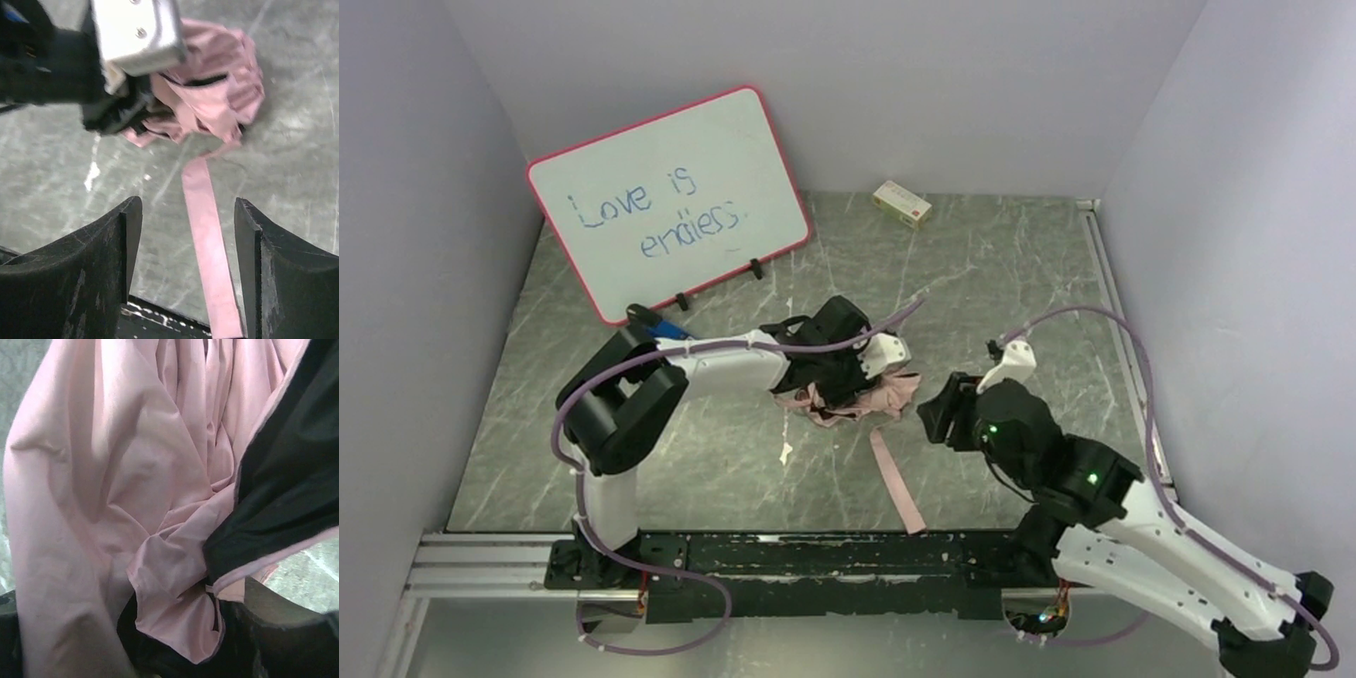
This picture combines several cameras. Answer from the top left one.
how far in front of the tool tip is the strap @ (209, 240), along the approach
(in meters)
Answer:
0.064 m
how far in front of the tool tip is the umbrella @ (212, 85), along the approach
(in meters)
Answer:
0.118 m
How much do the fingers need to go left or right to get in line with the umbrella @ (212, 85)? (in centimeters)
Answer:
right: 1.5 cm
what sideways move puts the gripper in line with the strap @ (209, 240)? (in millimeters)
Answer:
right: 15 mm
